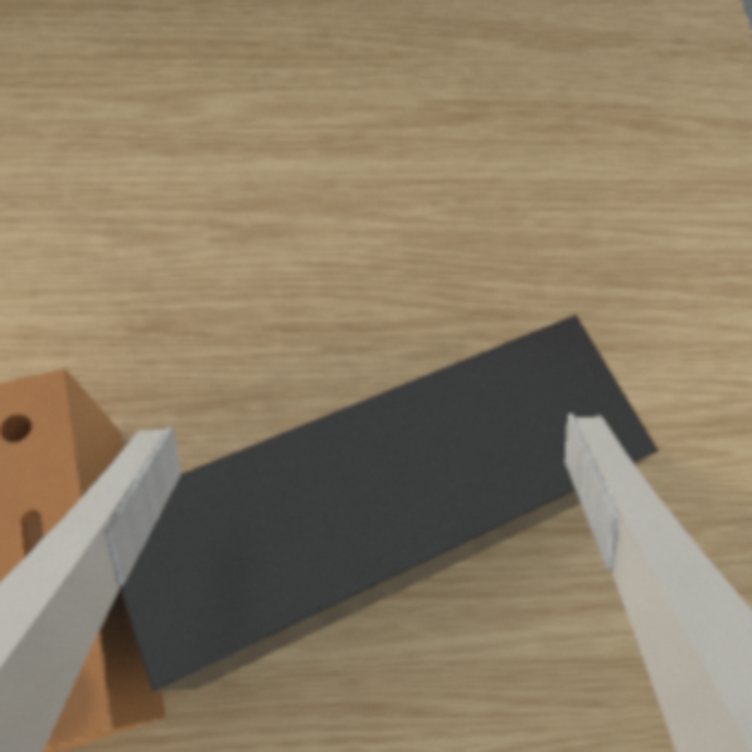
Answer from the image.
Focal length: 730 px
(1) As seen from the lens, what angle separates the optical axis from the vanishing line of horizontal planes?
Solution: 67 deg.
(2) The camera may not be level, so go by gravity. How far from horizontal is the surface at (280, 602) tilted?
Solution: 0 deg.
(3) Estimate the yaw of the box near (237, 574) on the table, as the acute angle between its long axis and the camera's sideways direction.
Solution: 24 deg.
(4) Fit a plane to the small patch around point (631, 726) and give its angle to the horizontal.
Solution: 0 deg.
